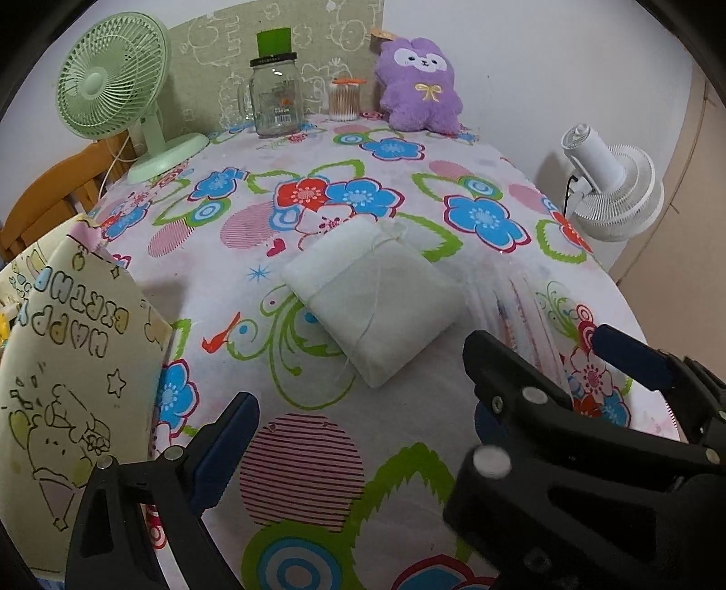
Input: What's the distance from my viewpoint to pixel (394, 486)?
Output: 4 inches
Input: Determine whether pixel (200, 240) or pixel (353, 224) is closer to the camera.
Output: Pixel (353, 224)
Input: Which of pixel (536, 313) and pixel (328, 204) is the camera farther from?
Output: Pixel (328, 204)
